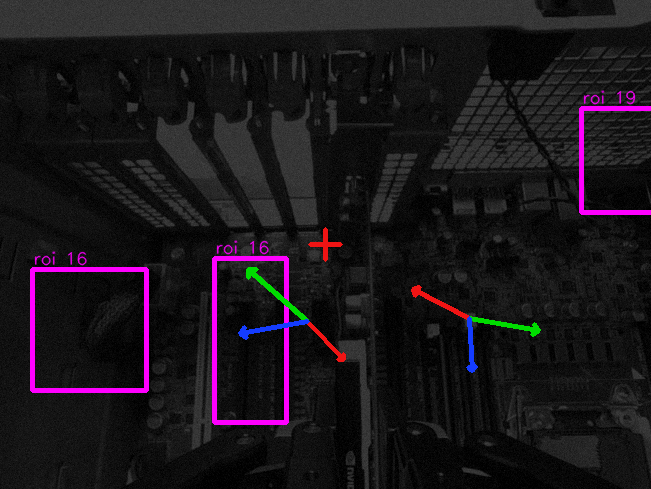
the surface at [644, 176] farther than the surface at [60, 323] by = 5.8 cm
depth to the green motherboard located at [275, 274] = 23.6 cm
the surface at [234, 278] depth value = 23.6 cm
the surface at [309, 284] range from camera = 23.5 cm
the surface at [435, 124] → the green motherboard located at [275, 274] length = 13.3 cm
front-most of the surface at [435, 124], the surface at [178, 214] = The surface at [435, 124]
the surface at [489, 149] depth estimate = 19.1 cm
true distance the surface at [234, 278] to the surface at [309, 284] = 4.4 cm
